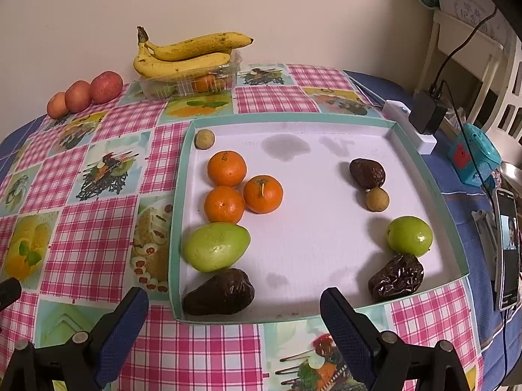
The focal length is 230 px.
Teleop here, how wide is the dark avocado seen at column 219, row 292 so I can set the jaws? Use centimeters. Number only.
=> 3.0
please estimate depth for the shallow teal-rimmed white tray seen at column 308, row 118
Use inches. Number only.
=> 10.4
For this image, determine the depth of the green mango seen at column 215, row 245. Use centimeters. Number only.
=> 17.4
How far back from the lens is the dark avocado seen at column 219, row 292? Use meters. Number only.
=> 0.160
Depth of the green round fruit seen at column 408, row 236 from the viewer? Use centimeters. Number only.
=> 16.3
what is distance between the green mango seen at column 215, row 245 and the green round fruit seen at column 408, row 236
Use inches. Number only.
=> 6.8
